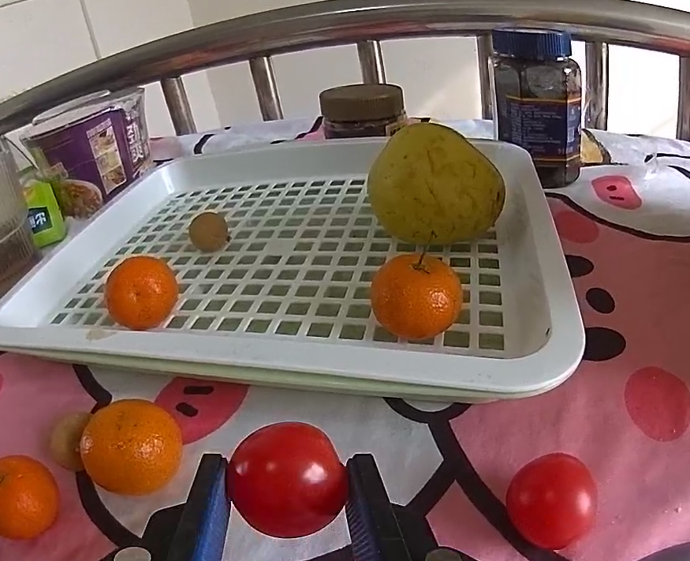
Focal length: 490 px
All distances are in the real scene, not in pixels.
The distance of the point at (656, 404) from the point at (409, 65) is about 1536 millimetres.
Between the point at (71, 406) and the point at (449, 246), the distance is 222 millimetres.
Ranking the point at (574, 349) and the point at (667, 102) by depth, the farther comes out as the point at (667, 102).
Depth-wise, of the point at (214, 301) and the point at (409, 65), the nearer is the point at (214, 301).
In this image, the depth of the point at (449, 246) is roughly 270 millimetres.
In the depth comparison of the point at (656, 404) and the point at (71, 406), the closer one is the point at (656, 404).
